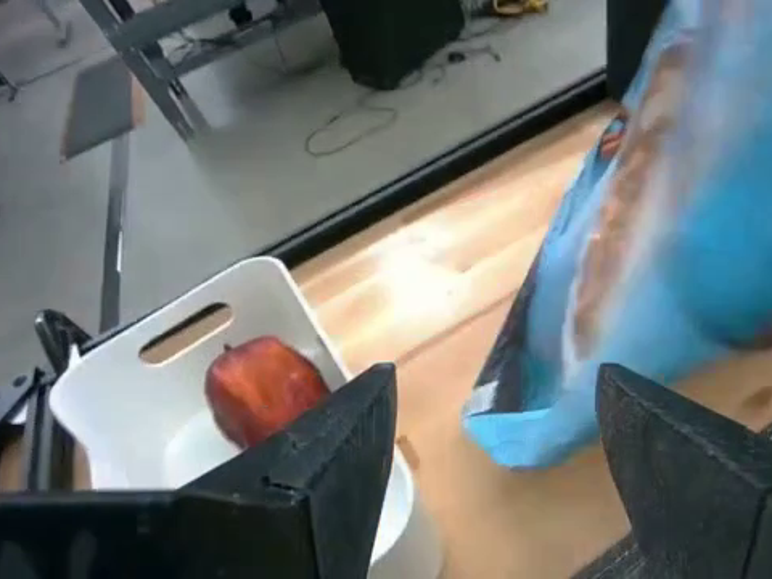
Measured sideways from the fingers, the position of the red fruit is 10 cm left.
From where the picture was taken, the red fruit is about 26 cm away.
